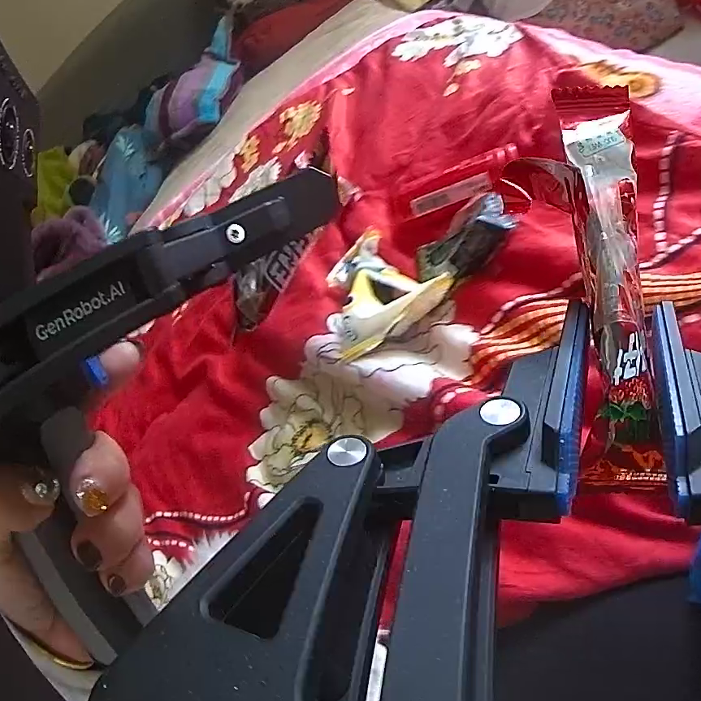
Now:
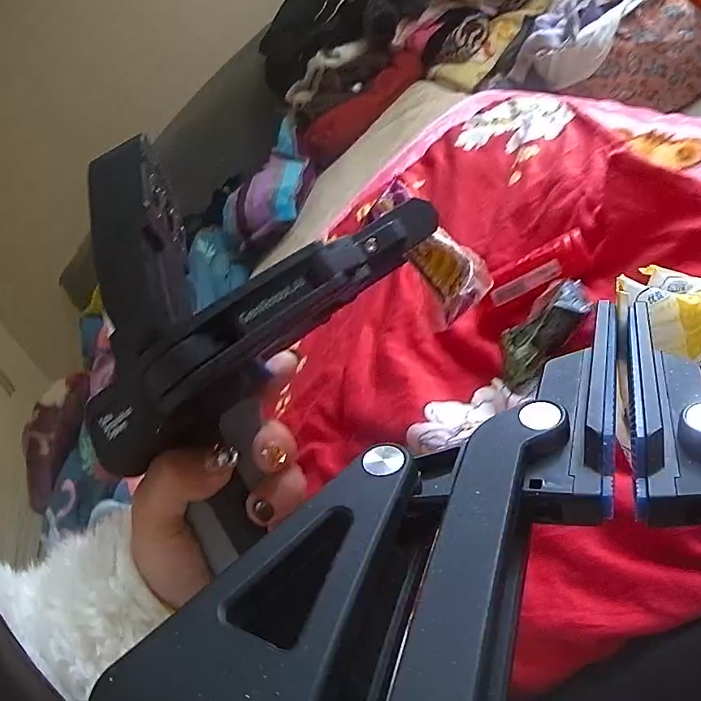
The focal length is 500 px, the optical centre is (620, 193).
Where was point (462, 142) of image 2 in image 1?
[399, 53]
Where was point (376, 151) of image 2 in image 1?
[309, 59]
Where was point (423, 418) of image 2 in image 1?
[325, 330]
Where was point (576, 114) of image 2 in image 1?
[524, 34]
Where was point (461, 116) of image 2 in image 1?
[402, 29]
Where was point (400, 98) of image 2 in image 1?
[341, 11]
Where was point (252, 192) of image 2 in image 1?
[177, 91]
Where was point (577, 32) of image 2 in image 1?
out of view
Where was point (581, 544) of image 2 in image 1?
hidden
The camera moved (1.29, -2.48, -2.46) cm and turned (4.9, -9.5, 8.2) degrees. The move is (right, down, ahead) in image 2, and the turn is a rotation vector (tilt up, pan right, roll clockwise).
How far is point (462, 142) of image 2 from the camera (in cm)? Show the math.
Same point in image 1: (399, 53)
Lens distortion: too large to triangulate
Depth ≈ 69.2 cm
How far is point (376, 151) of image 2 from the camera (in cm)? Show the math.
Same point in image 1: (309, 59)
Lens distortion: too large to triangulate
Depth ≈ 116.6 cm
